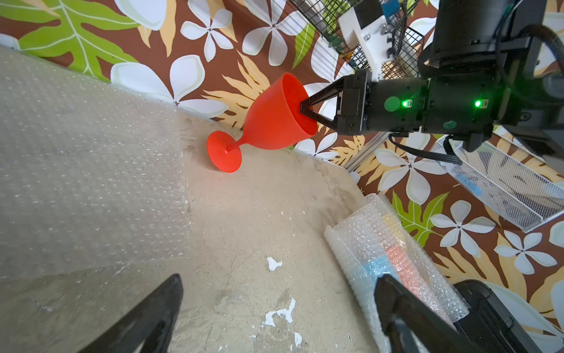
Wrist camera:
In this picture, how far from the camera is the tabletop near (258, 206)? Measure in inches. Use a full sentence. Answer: The tabletop near (258, 206) appears at a camera distance of 15 inches.
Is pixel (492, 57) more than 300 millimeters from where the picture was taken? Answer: no
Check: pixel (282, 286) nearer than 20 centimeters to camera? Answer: no
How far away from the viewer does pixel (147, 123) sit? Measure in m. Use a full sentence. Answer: Pixel (147, 123) is at a depth of 0.35 meters.
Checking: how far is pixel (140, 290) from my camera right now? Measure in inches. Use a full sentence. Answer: From the viewpoint of this photo, pixel (140, 290) is 8 inches away.
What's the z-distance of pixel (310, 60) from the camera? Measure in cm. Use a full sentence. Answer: Measured from the camera, pixel (310, 60) is 49 centimeters away.
